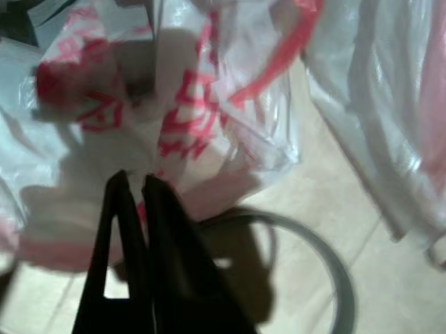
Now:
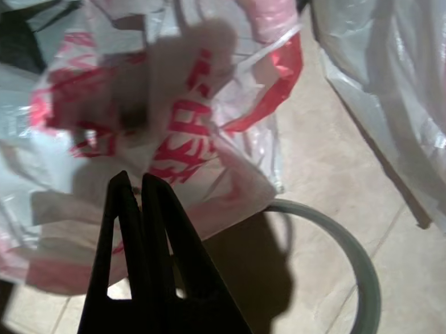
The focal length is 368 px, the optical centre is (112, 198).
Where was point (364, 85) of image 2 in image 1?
[345, 106]
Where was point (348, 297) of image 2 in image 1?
[326, 304]
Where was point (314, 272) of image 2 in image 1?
[295, 281]
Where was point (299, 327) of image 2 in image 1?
[280, 332]
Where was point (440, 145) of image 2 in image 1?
[413, 167]
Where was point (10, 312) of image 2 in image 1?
[3, 315]
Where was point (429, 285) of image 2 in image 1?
[400, 294]
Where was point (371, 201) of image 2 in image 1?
[349, 214]
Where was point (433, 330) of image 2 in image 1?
out of view
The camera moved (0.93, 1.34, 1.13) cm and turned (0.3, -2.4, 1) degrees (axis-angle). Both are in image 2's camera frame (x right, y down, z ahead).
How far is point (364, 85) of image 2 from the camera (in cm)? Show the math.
Same point in image 1: (345, 106)
Lens distortion: small
With the camera's turn undone = (345, 106) rotated by (-0.3, 2.4, -1) degrees = (365, 101)
Disparity in y = 101 - 85 = 16 px
Pixels from centre = 101 - 198 = -97 px
Depth = (focal length * move down - pixels from centre * move ahead) / disparity = (368 * 1.34 - (-97) * 1.13) / 16 = (493.12 - (-109.61)) / 16 = 602.73 / 16 = 37.7 cm
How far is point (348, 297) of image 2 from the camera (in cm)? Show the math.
Same point in image 1: (326, 304)
Lens distortion: small
With the camera's turn undone = (326, 304) rotated by (-0.3, 2.4, -1) degrees = (349, 305)
Disparity in y = 305 - 297 = 8 px, too small to triangulate
Depth by eye: about 43.2 cm
